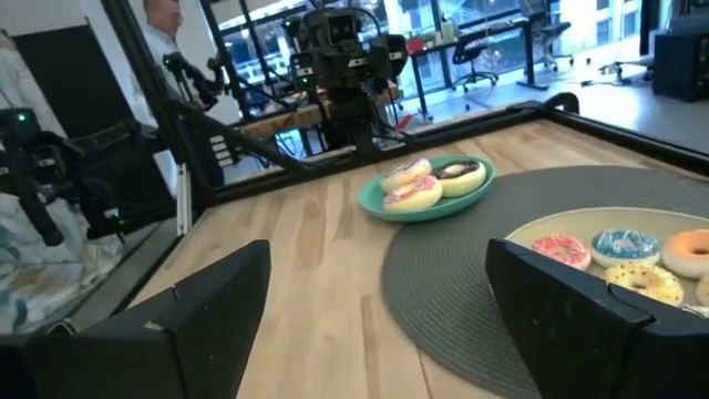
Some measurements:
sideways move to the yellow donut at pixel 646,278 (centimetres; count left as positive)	-21
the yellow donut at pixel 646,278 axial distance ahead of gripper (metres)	0.14
